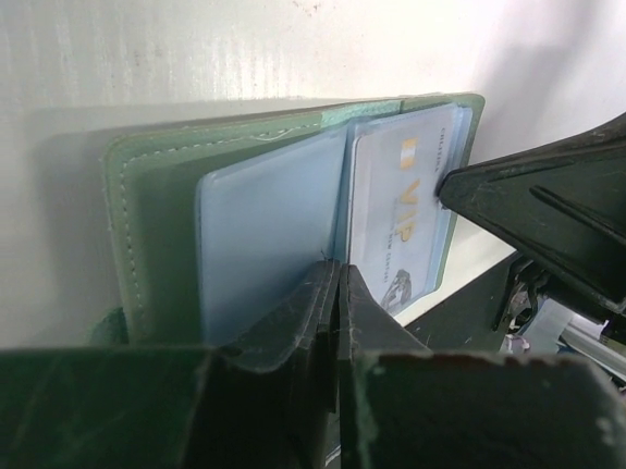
Moving straight along its axis, the tool tip reaches the level of the white credit card located at [402, 196] after 0.03m.
For the fingers to line up with the white credit card located at [402, 196], the hand should shift 0.02m right.
